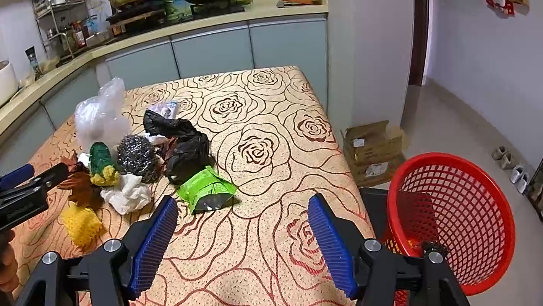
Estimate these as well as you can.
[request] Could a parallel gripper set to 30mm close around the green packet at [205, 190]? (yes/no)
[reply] No.
